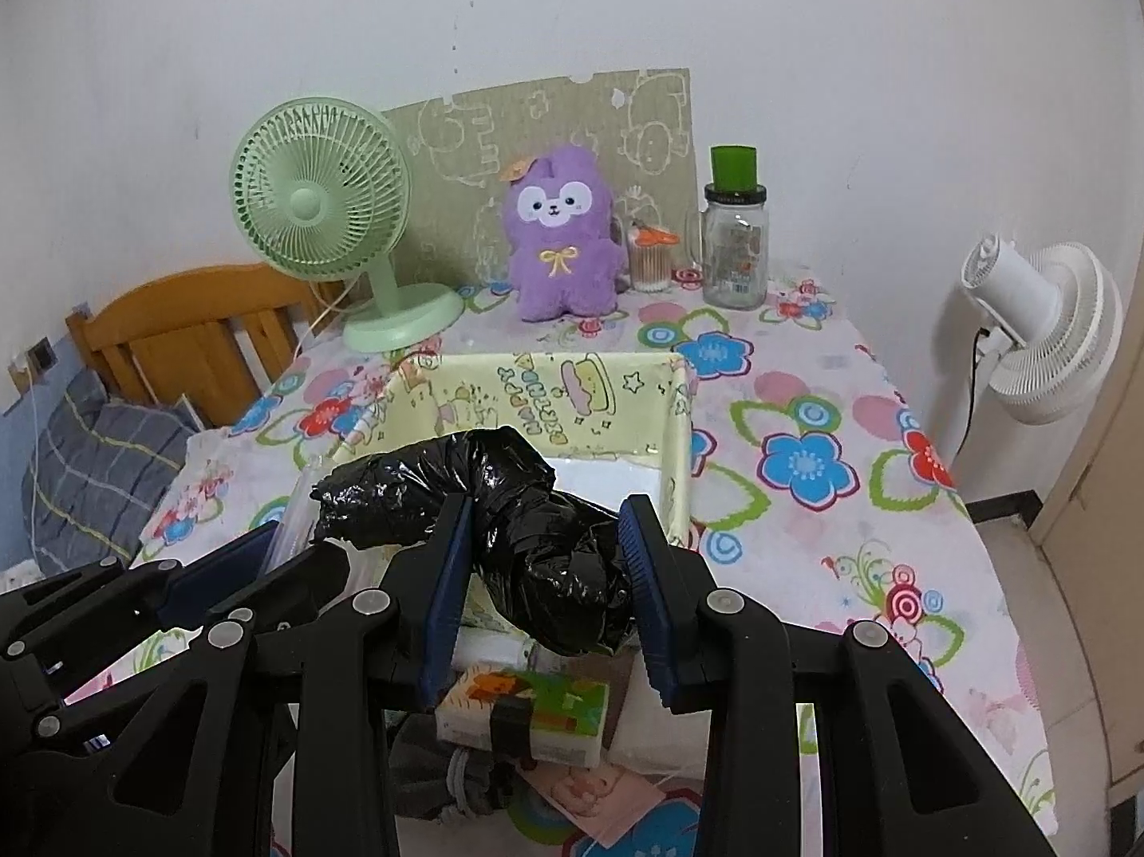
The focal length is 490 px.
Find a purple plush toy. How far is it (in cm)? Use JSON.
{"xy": [557, 214], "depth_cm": 54.7}
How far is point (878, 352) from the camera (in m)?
0.682
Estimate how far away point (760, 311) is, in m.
0.524
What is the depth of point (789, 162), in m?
0.554
